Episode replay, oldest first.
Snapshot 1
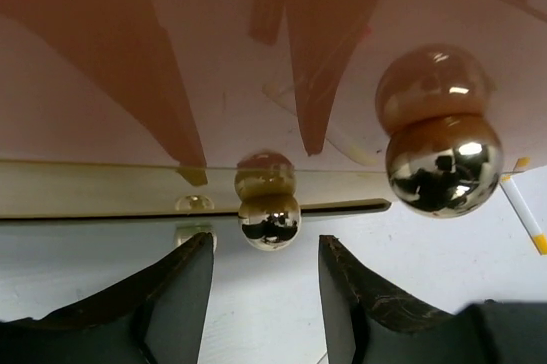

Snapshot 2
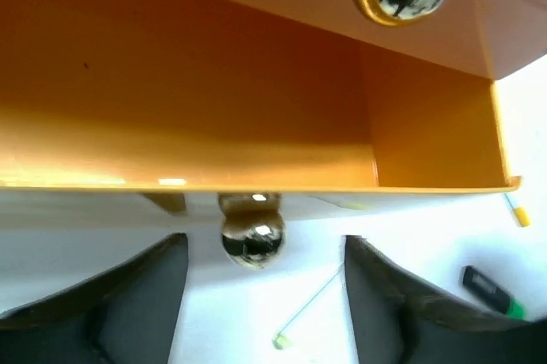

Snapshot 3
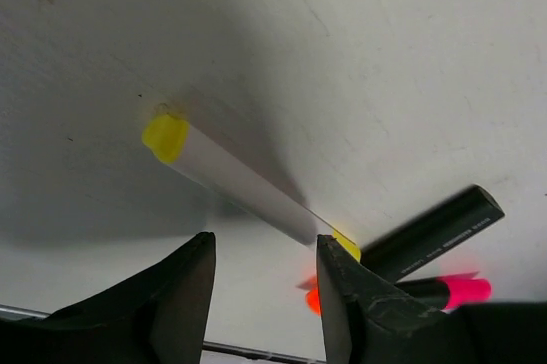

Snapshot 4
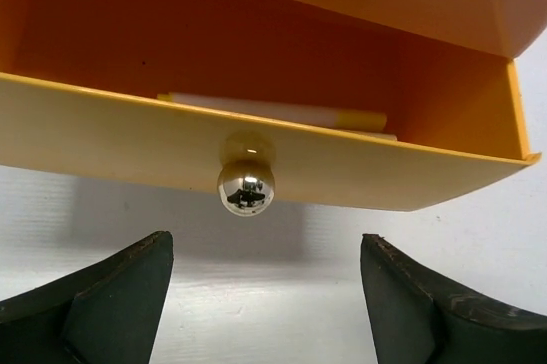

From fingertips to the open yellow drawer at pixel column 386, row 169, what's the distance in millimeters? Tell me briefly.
The gap is 57mm.
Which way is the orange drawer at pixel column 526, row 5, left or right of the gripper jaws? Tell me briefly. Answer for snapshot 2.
Going by the photo, right.
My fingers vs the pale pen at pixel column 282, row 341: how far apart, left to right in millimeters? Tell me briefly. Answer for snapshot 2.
Should be 8mm right.
